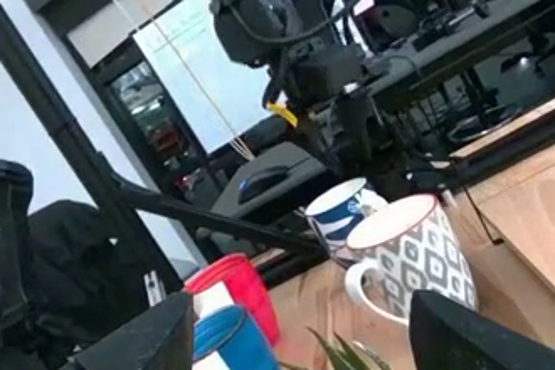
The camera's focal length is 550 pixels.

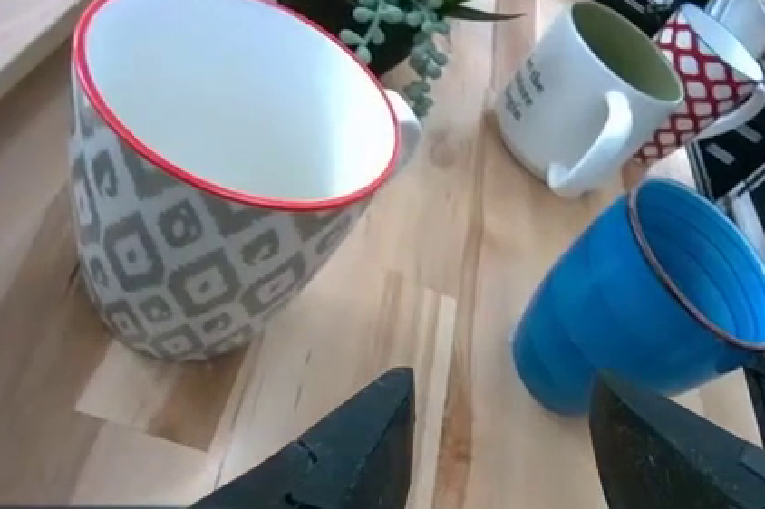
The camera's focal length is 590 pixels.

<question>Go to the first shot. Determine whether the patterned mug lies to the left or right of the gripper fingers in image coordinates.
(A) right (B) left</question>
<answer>(A)</answer>
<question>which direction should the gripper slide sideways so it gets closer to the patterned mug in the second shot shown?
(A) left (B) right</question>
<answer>(A)</answer>
